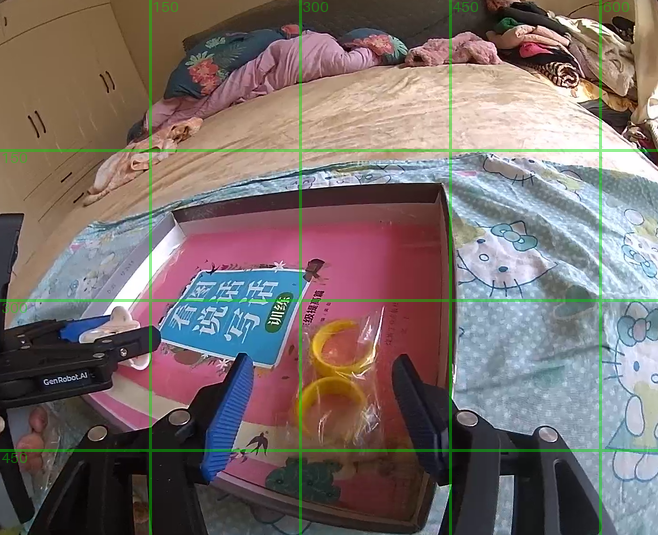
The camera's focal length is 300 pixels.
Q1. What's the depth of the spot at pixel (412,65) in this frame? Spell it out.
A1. Thirty-nine inches.

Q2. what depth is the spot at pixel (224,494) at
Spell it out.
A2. Five inches.

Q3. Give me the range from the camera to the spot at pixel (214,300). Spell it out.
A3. Nine inches.

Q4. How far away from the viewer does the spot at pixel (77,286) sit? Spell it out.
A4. Thirteen inches.

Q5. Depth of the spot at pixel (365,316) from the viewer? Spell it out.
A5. Seven inches.

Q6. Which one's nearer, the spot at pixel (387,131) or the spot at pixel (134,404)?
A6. The spot at pixel (134,404).

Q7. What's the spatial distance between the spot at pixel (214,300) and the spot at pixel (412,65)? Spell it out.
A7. Forty-nine inches.

